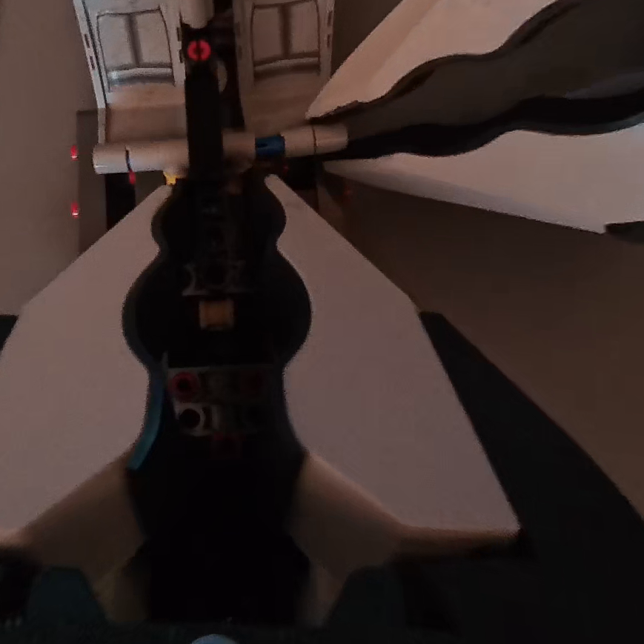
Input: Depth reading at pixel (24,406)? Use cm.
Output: The depth is 7.5 cm.
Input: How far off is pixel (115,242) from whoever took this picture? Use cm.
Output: Maybe 10.4 cm.
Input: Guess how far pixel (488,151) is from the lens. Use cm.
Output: The depth is 12.3 cm.
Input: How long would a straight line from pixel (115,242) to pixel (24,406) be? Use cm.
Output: It's about 3.9 cm.
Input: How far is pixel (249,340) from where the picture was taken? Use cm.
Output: Pixel (249,340) sits about 13.9 cm away.
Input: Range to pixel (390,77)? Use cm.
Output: Roughly 12.3 cm.
